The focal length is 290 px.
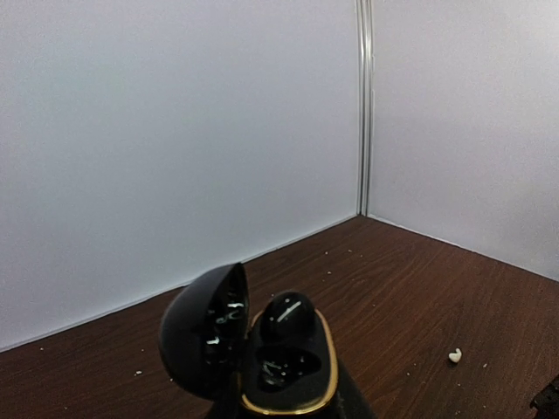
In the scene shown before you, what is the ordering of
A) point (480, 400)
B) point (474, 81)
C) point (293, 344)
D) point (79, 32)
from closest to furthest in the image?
point (293, 344)
point (480, 400)
point (79, 32)
point (474, 81)

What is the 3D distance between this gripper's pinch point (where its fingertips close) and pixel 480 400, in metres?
0.36

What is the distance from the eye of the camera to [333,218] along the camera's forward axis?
879 mm

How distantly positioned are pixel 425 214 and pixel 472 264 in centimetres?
24.8

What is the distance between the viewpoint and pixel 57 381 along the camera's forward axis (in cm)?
30.4

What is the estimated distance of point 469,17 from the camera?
20.84 inches

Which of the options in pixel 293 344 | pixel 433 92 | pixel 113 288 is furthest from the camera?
pixel 433 92

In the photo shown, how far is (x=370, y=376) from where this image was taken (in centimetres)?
34.9

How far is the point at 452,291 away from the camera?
1.682ft

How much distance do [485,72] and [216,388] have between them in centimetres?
81.8

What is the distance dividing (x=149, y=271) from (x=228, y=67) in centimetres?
44.2

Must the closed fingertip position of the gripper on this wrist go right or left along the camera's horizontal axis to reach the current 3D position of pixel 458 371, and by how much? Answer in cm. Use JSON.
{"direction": "right", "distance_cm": 24.4}

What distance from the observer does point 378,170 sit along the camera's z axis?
899 millimetres

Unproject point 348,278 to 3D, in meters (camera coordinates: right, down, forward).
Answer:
(0.126, 0.124, 0.583)

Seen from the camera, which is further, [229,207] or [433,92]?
[433,92]

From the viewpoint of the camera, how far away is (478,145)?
0.63 metres

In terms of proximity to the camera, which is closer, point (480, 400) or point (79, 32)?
point (480, 400)

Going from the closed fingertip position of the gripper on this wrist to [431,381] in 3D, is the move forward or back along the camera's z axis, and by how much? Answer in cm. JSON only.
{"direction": "forward", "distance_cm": 23.3}

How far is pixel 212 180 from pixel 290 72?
1.042 ft

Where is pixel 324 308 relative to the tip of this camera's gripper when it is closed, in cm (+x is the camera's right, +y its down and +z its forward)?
(6.5, 10.5, 40.5)

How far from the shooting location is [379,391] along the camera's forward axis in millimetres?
325

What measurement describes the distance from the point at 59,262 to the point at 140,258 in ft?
0.53

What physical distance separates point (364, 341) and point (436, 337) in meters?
0.12

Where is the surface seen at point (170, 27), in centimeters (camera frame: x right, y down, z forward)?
(-21.6, -35.5, 44.0)

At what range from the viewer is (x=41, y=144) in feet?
1.16

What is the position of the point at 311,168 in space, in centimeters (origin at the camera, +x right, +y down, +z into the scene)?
(6.4, -13.1, 77.0)

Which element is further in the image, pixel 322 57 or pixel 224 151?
pixel 322 57
